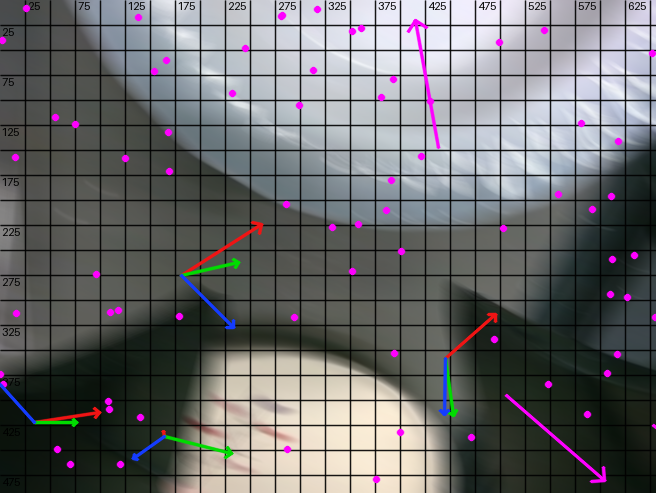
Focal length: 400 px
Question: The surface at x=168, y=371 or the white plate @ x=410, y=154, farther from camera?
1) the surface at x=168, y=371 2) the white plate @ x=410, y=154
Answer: 2

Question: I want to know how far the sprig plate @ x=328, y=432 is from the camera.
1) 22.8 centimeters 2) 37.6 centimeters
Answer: 1

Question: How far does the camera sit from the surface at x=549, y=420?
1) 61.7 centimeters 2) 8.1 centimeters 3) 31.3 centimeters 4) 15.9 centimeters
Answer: 2

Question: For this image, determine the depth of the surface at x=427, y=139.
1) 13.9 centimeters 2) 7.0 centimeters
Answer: 1

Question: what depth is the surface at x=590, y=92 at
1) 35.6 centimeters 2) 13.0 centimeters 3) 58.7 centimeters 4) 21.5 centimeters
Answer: 2

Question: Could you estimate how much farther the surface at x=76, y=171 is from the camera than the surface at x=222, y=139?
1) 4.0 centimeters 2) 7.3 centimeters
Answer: 1

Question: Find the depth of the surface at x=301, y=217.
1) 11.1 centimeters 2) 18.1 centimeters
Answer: 2

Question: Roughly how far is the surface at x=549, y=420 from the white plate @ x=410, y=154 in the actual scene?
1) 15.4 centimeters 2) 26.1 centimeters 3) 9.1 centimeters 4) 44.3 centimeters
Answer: 3

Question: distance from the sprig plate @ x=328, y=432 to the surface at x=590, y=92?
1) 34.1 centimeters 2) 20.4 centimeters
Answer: 2

